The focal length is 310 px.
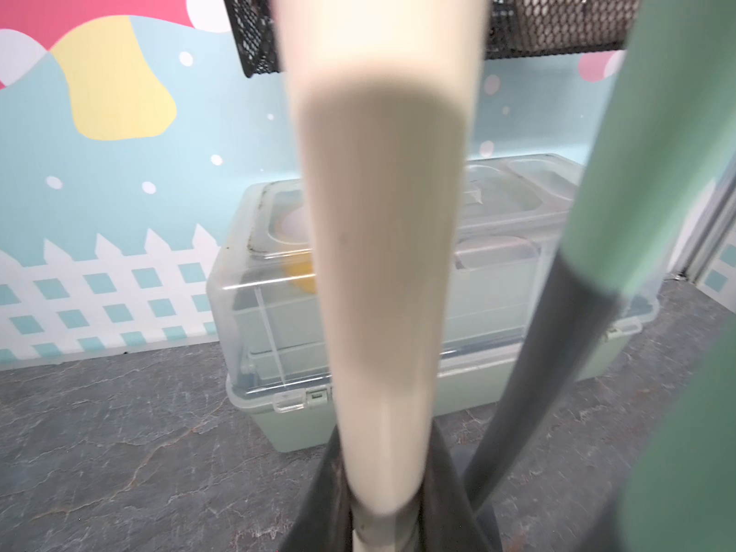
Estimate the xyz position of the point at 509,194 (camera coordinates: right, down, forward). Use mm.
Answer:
(139, -75, 292)

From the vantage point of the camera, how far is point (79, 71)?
12.85 inches

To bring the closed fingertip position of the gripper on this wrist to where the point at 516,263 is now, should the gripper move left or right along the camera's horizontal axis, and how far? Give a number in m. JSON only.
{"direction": "right", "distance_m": 0.116}

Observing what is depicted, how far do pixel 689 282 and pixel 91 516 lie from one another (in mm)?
856

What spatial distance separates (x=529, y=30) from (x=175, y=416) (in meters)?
0.492

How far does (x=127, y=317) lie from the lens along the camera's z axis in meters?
0.481

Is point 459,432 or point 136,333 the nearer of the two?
point 459,432

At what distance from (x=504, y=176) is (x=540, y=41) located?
13.9 centimetres

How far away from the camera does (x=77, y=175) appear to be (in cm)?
37.5

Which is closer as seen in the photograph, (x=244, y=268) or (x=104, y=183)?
(x=244, y=268)

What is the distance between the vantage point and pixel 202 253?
441mm

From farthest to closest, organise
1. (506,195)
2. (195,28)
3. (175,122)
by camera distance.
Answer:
(175,122), (195,28), (506,195)

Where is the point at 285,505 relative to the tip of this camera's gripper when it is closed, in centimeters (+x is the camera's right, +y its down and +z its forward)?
(-8.1, 15.3, 20.2)

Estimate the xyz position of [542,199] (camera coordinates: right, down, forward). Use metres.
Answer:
(0.165, -0.068, 0.279)

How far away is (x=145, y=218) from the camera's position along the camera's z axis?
0.408 metres

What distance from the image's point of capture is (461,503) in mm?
64

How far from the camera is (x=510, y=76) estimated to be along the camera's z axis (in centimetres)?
36.3

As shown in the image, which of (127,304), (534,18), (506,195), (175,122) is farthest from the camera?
(127,304)

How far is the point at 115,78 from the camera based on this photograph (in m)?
0.332

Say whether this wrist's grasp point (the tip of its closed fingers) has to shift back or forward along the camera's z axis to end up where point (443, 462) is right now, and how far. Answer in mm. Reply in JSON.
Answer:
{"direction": "back", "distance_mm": 21}

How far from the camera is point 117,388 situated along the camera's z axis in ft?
1.366

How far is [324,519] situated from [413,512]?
2.3 cm

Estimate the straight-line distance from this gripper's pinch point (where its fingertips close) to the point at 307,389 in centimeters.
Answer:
17.5

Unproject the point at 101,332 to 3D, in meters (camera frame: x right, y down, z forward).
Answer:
(-0.397, 0.078, 0.488)

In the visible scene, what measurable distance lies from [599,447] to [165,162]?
566mm

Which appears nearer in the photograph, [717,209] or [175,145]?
[175,145]

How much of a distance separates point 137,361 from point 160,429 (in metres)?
0.129
